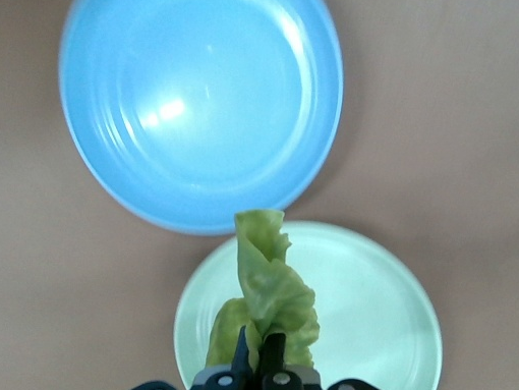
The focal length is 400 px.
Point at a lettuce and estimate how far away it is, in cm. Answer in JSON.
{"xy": [277, 304], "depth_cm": 15.2}
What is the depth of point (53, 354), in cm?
33.1
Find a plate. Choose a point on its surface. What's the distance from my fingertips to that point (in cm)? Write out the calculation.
Where the fingertips would meet: at (263, 345), depth: about 16.4 cm
Plate: at (202, 73), depth: about 27.1 cm
Ahead = object depth - fingertip depth = 27.1 - 16.4 = 10.7 cm
Right of the fingertips: about -4.9 cm
Down from the fingertips: about -14.8 cm
Total distance = sqrt(ahead^2 + right^2 + down^2) = sqrt(10.7^2 + (-4.9)^2 + (-14.8)^2) = 18.9 cm
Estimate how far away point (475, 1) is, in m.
0.236
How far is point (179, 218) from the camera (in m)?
0.289
